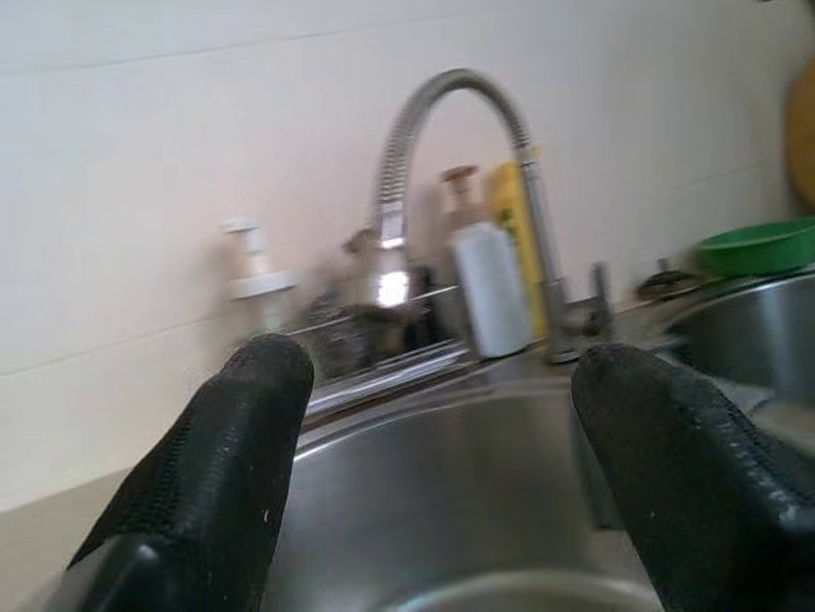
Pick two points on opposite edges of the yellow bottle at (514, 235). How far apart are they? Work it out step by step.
Actual span ≈ 18.2 cm
Opposite edges: (499, 166), (538, 337)
Apparent span = √((538 - 499)² + (337 - 166)²) = 175 px
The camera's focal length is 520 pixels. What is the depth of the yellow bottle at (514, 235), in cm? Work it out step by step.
Distance = focal length · actual span / apparent span = 520 · 18.2 / 175 = 54.1 cm
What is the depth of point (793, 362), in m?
0.54
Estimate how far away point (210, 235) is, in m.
0.47
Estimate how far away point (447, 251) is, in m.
0.51
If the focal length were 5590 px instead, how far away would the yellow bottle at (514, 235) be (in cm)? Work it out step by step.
Distance = focal length · actual span / apparent span = 5590 · 18.2 / 175 = 581.4 cm
